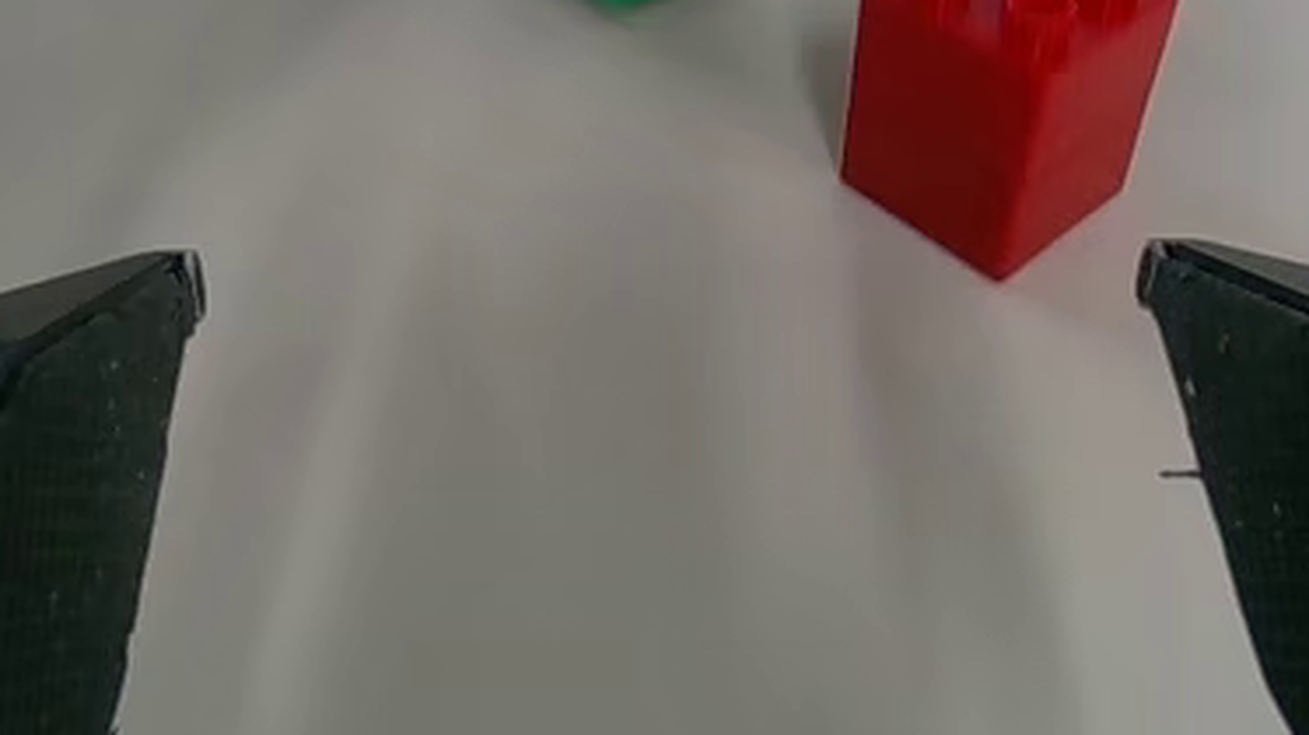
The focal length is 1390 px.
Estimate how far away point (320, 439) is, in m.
0.18
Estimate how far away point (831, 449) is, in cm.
17.5
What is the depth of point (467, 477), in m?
0.17
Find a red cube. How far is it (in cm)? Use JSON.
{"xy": [1006, 85], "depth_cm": 18.0}
